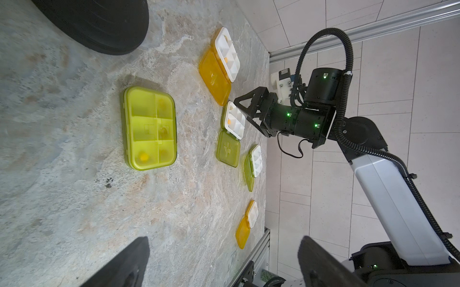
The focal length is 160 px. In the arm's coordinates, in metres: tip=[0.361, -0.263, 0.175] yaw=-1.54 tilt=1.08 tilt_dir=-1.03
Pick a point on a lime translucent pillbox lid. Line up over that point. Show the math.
Lime translucent pillbox lid: at (228, 149)
Spot straight below the gripper: (103, 198)
Gap right in the picture ≈ 0.249 m
Gap up in the picture ≈ 0.046 m
Picture right, in the arm's axes = (cos(yaw), sin(yaw)) = (cos(-1.54), sin(-1.54)) = (0.031, -1.000)
Picture up, in the arm's axes = (-sin(yaw), cos(yaw)) = (1.000, 0.031)
Move = gap right × picture right + gap up × picture up = 0.249 × (0.031, -1.000) + 0.046 × (1.000, 0.031) = (0.054, -0.248) m
Target = tip + move = (0.361, -0.263) + (0.054, -0.248) = (0.415, -0.511) m
Length of the move = √(0.054² + (-0.248)²) = 0.254 m
Lined up before the move (within 0.02 m)? 0.254 ≥ 0.02, so no
